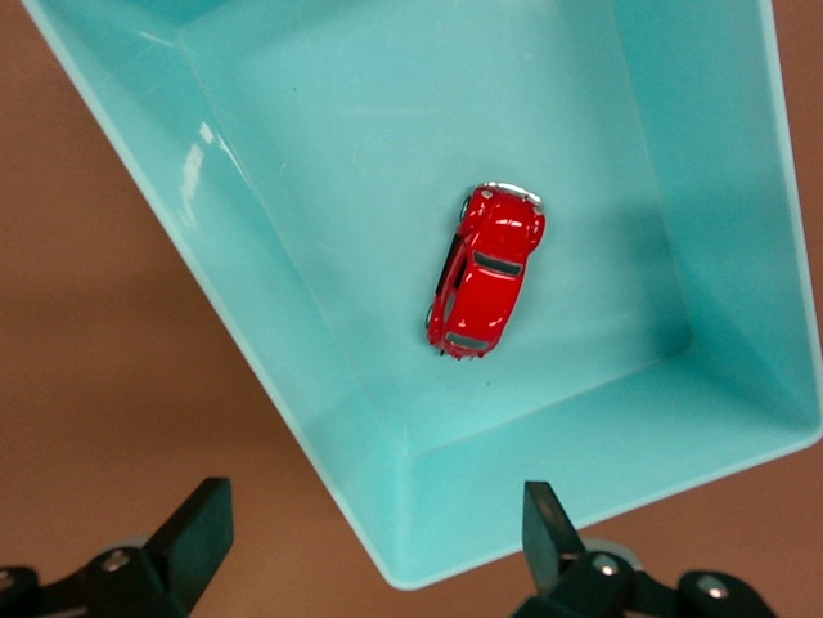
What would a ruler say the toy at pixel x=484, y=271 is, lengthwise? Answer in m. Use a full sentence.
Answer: The longest side of the toy at pixel x=484, y=271 is approximately 0.108 m.
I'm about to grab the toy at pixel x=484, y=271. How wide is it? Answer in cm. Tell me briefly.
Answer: Width-wise, the toy at pixel x=484, y=271 comes in at 4.7 cm.
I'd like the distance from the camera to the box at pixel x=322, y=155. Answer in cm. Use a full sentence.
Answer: Looking through the camera, the box at pixel x=322, y=155 is about 28.4 cm away.
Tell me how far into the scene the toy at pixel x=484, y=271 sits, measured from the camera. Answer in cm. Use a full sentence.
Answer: The range from the camera to the toy at pixel x=484, y=271 is 27.7 cm.
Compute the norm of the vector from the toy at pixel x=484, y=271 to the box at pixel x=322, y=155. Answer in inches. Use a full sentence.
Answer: The segment joining the toy at pixel x=484, y=271 and the box at pixel x=322, y=155 has a length of 4.5 in.
